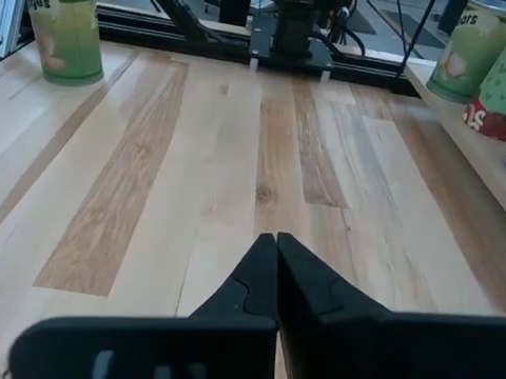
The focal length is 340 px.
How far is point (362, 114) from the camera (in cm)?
44.9
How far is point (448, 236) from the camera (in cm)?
29.7
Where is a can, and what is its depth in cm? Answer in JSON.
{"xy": [63, 20], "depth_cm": 34.7}
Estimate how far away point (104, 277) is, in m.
0.22
